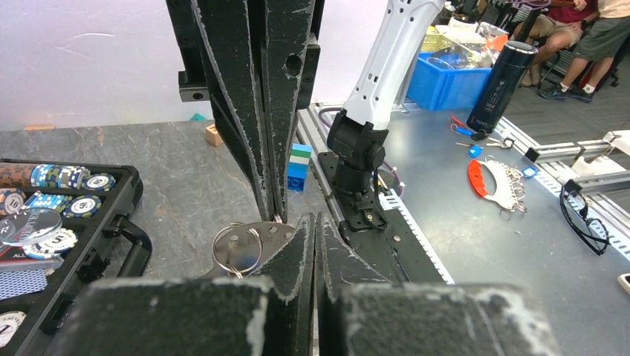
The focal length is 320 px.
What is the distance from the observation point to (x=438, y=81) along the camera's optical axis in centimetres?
79.8

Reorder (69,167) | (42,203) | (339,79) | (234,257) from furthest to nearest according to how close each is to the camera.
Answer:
(339,79), (69,167), (42,203), (234,257)

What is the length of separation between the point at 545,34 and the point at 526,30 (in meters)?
0.190

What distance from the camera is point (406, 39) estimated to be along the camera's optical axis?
0.418 meters

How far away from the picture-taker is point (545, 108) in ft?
9.776

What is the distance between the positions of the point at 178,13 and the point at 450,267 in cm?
47.9

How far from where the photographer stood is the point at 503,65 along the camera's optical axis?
707 millimetres

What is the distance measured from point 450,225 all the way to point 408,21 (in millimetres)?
335

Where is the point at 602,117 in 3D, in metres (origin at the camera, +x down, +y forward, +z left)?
(-0.580, 2.997, -2.656)

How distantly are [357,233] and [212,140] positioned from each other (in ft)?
1.118

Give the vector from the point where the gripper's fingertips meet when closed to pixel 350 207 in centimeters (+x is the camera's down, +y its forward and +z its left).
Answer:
(2.9, 39.3, -5.3)

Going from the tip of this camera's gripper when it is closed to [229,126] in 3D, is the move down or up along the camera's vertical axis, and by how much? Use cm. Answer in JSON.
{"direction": "up", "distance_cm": 4.8}

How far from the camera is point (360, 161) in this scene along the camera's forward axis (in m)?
0.493

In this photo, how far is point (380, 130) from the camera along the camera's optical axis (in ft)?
1.568

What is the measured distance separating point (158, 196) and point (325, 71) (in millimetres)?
468

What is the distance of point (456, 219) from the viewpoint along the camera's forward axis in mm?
564

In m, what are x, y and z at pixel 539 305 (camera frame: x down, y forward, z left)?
(0.181, 0.456, -0.315)

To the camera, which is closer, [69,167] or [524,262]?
[69,167]

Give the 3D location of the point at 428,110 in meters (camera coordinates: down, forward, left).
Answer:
(-0.184, 0.855, -0.288)

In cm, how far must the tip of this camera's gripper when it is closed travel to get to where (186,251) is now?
36.4

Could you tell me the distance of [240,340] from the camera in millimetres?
30

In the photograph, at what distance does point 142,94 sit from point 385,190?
538 mm

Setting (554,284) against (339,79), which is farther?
(339,79)

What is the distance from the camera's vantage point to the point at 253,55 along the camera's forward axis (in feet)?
0.457

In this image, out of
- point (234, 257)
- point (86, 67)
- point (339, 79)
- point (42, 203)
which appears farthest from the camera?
point (339, 79)

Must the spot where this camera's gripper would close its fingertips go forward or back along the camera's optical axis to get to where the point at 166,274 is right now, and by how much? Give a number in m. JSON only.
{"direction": "forward", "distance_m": 0.272}
